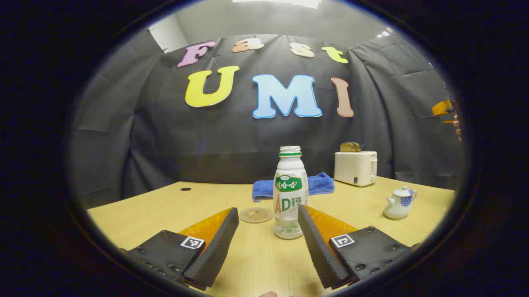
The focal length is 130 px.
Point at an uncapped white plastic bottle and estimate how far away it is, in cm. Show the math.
Location: (290, 192)
Edge pixels: (272, 192), (308, 192)
Span in pixels = 308 − 272 = 36 px
Physical span ≈ 6.2 cm
Depth = focal length × physical span / span in pixels = 130 × 6.2 / 36 = 22.4 cm
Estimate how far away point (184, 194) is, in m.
0.48
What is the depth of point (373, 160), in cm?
46.0
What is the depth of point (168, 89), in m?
0.62
